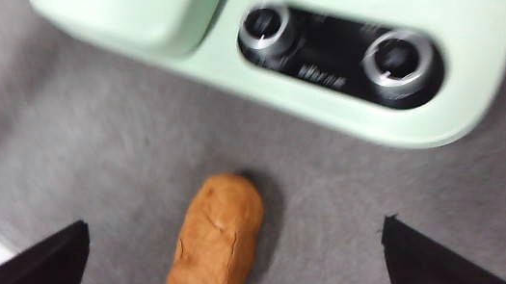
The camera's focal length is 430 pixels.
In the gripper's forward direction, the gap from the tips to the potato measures 13.4 centimeters.
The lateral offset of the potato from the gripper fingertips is 1.2 centimeters left.
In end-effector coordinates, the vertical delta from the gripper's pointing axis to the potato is 9.8 centimeters down.
